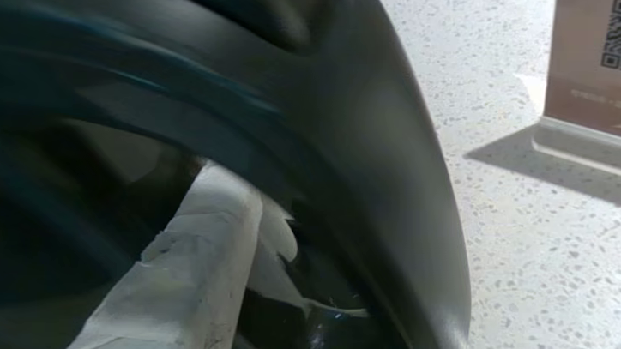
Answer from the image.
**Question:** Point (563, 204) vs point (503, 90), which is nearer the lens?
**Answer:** Point (563, 204).

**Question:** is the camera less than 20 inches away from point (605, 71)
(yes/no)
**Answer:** Yes.

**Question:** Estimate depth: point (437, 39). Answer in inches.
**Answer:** 16.3 inches.

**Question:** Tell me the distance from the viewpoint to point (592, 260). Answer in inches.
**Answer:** 10.9 inches.

